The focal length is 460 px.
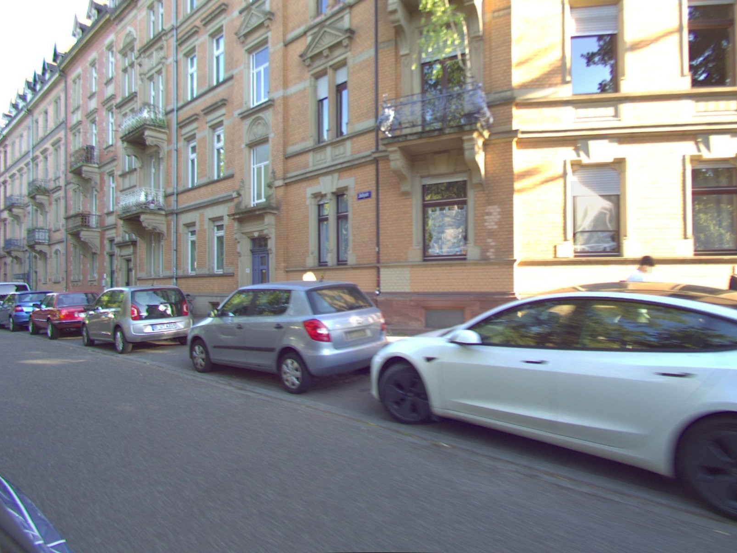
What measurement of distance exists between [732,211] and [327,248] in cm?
1041

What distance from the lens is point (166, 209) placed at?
20985 mm

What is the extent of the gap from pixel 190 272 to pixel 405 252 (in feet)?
40.2

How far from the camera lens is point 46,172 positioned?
1436 inches

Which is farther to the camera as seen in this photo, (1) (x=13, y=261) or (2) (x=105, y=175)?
(1) (x=13, y=261)

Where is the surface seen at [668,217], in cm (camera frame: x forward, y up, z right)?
(1000, 127, 667)

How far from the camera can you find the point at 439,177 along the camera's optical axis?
1152 centimetres

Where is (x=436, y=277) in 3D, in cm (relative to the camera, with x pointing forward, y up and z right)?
(1130, -2, 169)

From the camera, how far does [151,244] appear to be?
893 inches

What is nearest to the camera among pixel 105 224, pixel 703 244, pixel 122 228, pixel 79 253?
pixel 703 244

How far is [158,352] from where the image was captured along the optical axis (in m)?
10.3

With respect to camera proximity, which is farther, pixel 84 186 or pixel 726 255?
pixel 84 186

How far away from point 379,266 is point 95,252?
22.3 meters

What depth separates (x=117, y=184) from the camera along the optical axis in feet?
83.5

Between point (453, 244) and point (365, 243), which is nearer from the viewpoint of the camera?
point (453, 244)

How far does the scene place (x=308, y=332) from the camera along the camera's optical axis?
6.05 meters

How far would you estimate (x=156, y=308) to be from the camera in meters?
10.5

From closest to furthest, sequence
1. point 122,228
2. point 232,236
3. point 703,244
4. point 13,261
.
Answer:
point 703,244, point 232,236, point 122,228, point 13,261

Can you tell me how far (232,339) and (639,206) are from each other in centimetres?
901

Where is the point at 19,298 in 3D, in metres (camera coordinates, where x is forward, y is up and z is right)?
(17.37, -0.80, -12.84)

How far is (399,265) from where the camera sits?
38.4 feet

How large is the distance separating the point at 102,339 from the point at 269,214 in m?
6.13

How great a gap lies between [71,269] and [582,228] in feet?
105
